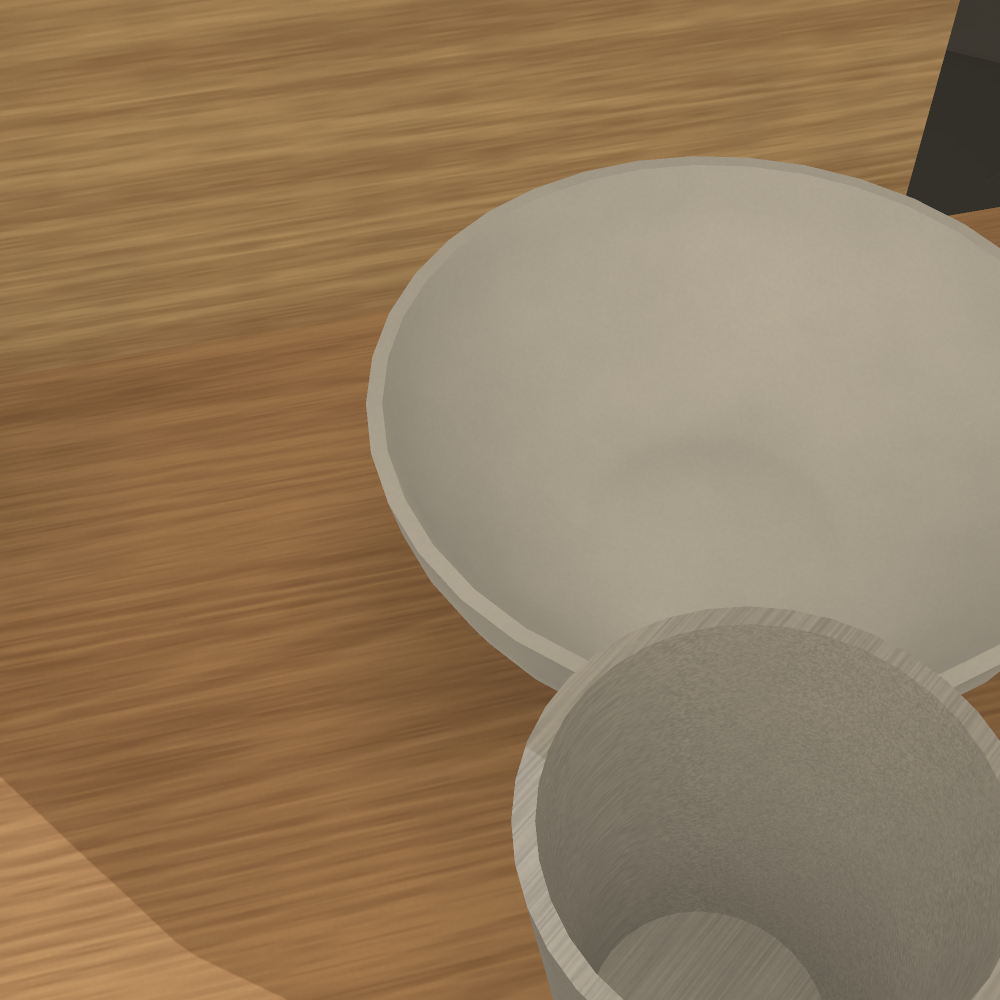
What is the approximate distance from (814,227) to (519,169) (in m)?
0.435

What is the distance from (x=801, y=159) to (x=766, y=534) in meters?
0.517

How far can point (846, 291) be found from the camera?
316 mm

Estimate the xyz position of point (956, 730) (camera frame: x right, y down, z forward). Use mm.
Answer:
(60, 31, 190)

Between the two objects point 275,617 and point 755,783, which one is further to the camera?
point 275,617

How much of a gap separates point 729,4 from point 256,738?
52.0 centimetres

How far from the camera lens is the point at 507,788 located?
270 mm

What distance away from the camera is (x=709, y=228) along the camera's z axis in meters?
0.318

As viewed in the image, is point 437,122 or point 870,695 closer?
point 870,695

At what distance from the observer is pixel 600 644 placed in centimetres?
28.4

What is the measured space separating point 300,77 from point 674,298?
38.9 centimetres

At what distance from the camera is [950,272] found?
300 millimetres

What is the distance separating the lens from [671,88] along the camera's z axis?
0.715 meters

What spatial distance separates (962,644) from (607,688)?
3.82 inches

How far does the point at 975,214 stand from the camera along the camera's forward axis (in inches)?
14.70

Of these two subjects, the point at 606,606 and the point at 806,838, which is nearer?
the point at 806,838

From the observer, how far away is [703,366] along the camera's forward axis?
325 mm

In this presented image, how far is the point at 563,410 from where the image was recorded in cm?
31.7

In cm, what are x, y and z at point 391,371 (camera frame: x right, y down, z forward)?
(-2.1, -2.5, 27.5)

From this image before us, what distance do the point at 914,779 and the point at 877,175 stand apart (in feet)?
2.132

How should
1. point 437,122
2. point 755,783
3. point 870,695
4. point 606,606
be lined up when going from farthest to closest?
point 437,122
point 606,606
point 755,783
point 870,695

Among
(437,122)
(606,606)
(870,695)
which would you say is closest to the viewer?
(870,695)

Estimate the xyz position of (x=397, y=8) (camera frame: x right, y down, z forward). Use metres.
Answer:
(-0.046, -0.220, 0.644)
